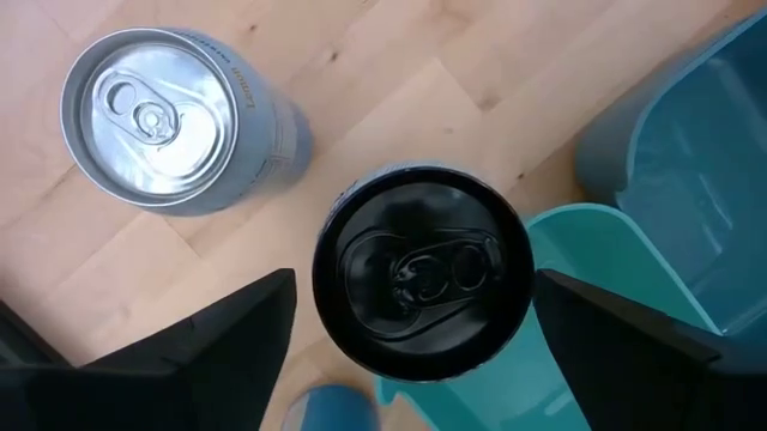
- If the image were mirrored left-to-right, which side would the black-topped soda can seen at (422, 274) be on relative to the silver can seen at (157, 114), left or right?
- left
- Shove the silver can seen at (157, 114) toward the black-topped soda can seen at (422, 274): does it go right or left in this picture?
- right
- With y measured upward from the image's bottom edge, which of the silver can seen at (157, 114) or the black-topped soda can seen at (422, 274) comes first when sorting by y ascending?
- the black-topped soda can
